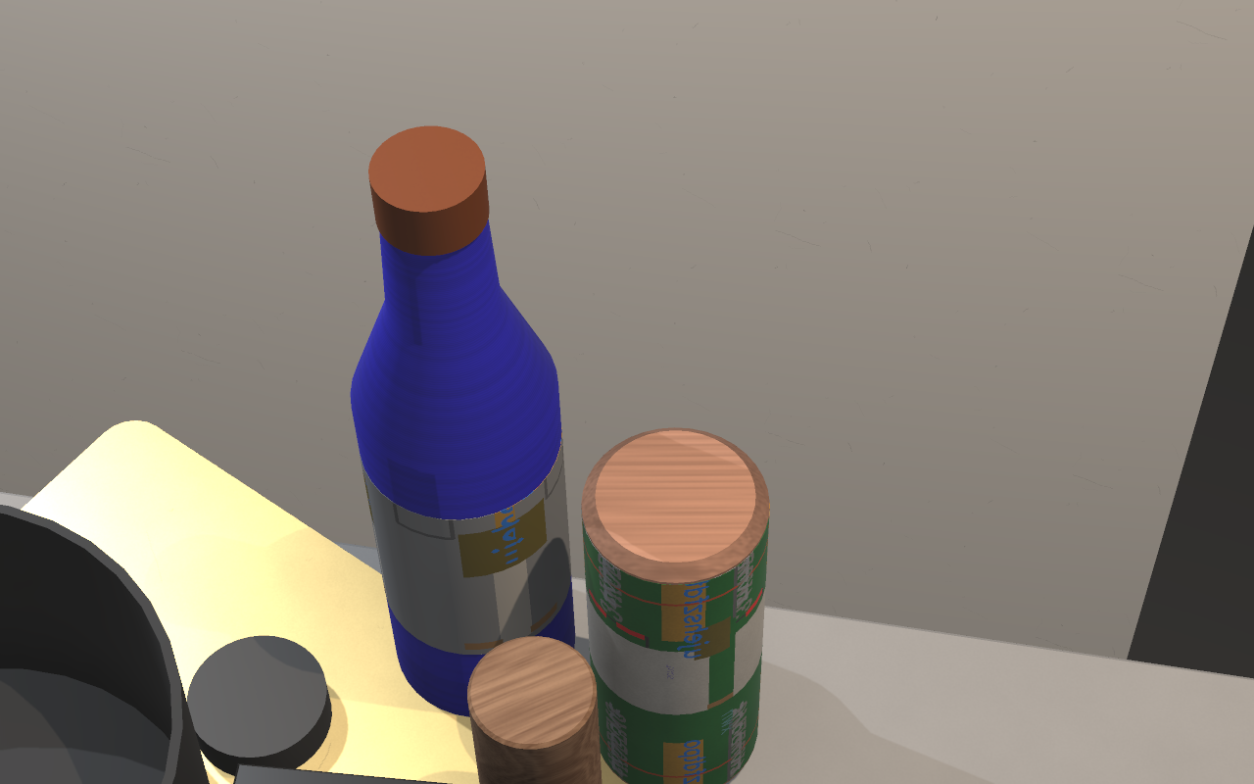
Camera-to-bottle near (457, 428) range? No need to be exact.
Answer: 26 inches
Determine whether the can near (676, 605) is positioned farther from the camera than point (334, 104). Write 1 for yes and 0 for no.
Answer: 0
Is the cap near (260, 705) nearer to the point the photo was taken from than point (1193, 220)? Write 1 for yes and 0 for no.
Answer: 1
